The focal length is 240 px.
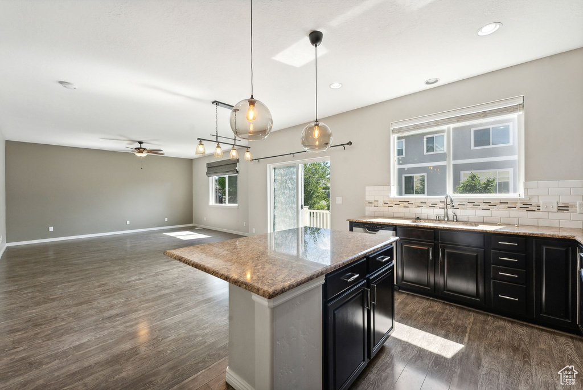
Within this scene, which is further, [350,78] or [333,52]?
[350,78]

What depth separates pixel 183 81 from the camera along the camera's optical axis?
3.09m

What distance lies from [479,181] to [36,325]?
5.27 metres

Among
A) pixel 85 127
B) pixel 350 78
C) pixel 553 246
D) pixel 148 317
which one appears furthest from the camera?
pixel 85 127

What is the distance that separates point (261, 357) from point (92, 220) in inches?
338

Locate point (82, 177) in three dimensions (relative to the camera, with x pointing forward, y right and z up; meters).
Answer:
(7.18, -6.26, 0.52)

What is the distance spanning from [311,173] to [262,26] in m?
3.26

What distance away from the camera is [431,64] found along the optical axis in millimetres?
2736

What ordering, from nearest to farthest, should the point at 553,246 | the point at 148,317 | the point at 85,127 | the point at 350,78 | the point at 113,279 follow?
the point at 553,246 → the point at 148,317 → the point at 350,78 → the point at 113,279 → the point at 85,127

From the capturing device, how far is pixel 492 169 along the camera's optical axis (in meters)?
3.03

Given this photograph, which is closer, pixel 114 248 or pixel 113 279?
pixel 113 279

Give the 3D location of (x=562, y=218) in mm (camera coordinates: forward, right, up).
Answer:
(2525, 2863, -249)

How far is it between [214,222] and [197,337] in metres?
6.46

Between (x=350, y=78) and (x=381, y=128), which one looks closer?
(x=350, y=78)

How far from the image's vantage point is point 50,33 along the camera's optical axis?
6.96 feet

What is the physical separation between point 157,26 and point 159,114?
2.58m

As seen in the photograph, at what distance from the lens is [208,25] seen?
2.08 m

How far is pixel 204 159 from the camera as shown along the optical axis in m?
8.90

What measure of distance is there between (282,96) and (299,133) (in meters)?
1.60

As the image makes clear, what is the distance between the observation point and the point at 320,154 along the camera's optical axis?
15.6 feet

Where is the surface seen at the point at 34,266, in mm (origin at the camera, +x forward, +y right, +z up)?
(4355, -4679, -1300)

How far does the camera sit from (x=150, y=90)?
3.35 metres

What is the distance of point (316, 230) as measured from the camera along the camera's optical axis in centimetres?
251
